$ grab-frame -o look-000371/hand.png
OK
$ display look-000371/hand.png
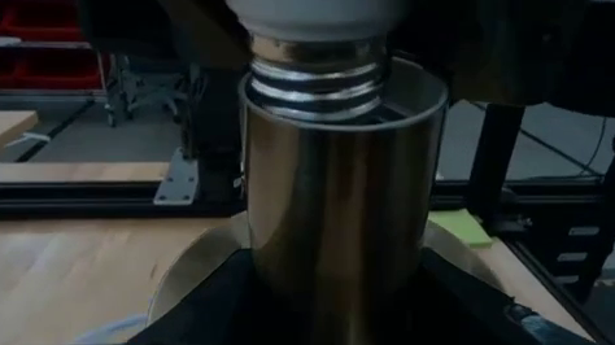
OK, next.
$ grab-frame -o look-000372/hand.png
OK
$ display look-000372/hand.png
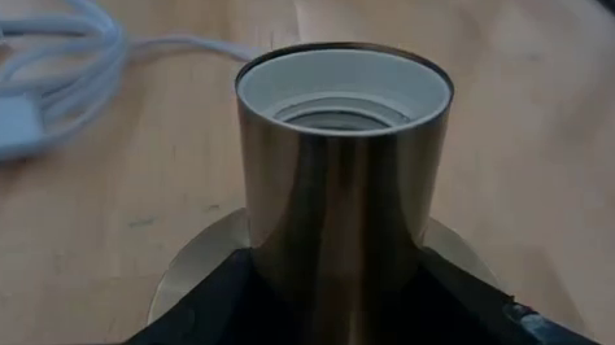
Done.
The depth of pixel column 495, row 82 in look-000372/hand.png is 10.2 inches.
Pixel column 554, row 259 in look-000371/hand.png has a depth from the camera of 24.0 inches.
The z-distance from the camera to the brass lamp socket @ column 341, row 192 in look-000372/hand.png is 2.6 inches.
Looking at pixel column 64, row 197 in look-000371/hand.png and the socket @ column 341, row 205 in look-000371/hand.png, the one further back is pixel column 64, row 197 in look-000371/hand.png.
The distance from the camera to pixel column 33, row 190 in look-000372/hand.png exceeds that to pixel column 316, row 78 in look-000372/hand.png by 3.5 inches.
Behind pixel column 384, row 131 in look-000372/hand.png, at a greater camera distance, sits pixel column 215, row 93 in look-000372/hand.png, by 6.6 inches.
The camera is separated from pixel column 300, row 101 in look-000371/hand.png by 2.7 inches.
